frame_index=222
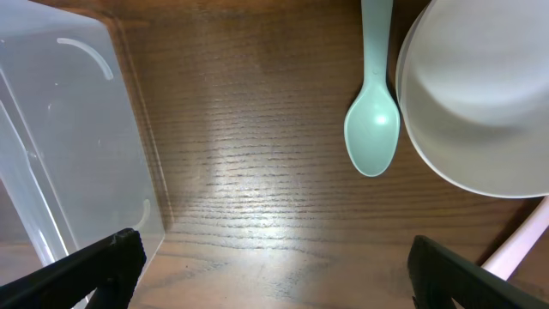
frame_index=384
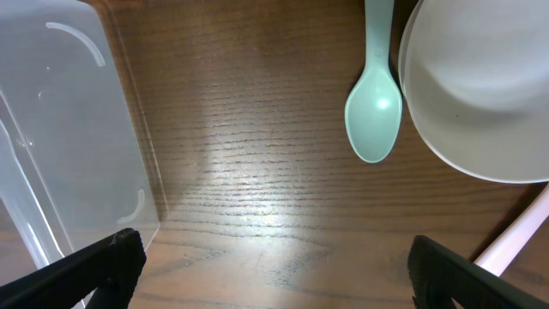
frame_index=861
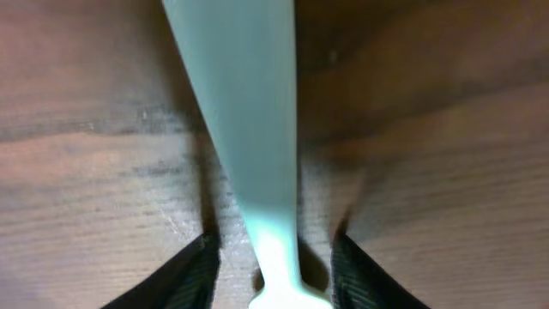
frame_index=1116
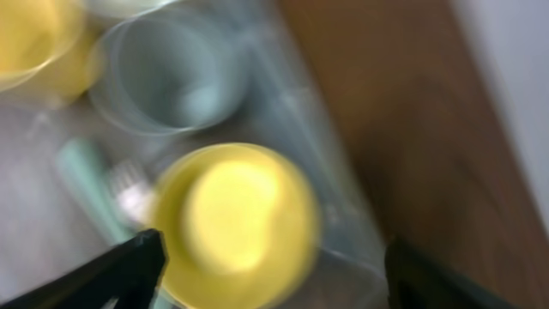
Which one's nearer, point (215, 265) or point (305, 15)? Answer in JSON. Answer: {"value": "point (215, 265)"}
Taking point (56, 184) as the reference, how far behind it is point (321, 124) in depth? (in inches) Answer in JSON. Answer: {"value_in": 3.1}
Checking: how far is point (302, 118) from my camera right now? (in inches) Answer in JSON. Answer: {"value_in": 11.9}
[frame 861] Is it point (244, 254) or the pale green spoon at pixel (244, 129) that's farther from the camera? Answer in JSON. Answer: {"value": "point (244, 254)"}
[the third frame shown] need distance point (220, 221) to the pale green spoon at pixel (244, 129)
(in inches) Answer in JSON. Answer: {"value_in": 1.6}
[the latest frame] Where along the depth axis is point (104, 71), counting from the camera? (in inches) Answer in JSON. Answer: {"value_in": 9.7}
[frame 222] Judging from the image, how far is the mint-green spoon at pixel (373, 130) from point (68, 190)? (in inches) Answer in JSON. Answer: {"value_in": 9.1}
